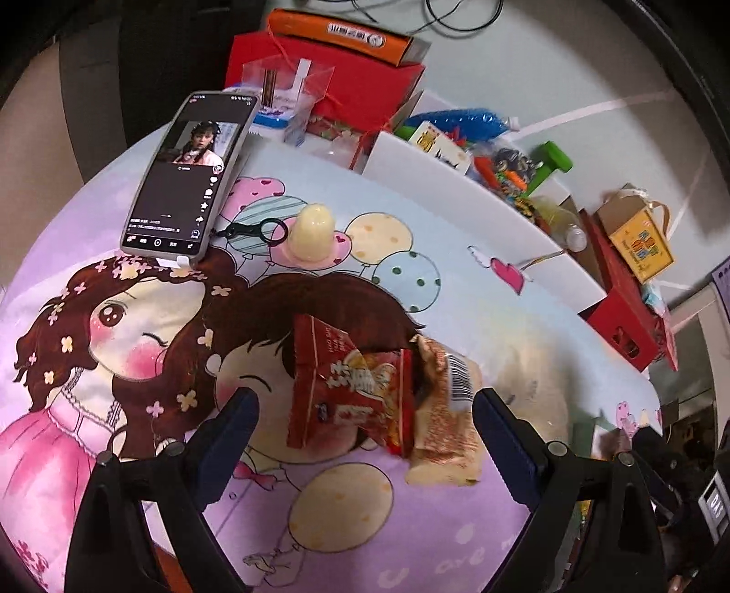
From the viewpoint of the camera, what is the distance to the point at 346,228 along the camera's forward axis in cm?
23.5

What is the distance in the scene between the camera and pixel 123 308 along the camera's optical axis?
136 millimetres

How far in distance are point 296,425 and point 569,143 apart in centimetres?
67.8

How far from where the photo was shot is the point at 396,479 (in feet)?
0.52

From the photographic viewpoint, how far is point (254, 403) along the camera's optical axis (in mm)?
103

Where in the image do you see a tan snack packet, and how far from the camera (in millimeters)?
(445, 419), 153 millimeters

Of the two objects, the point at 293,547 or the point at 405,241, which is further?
the point at 405,241

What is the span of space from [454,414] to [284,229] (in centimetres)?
18.4

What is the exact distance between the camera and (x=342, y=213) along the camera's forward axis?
0.24 m

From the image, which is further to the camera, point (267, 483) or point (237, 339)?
point (237, 339)

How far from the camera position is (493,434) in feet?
0.29

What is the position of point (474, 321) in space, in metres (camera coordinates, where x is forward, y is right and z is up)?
(0.236, 0.098, -0.007)

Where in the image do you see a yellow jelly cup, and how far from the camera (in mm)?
(314, 232), 192 mm

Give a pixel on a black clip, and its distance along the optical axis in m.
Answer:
[255, 230], 0.203 m

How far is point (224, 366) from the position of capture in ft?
0.49

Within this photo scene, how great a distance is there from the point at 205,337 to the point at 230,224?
97 mm

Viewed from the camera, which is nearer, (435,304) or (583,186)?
(435,304)

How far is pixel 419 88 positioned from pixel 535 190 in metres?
0.33

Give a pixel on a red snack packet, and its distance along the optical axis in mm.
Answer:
[353, 392], 132 mm

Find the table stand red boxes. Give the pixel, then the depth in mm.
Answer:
(328,77), 302 mm

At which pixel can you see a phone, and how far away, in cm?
[189, 173], 16.5 cm

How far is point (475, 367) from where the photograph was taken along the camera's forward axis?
7.40 inches

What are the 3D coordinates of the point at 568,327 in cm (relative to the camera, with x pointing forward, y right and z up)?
(29.9, 27.0, -1.8)
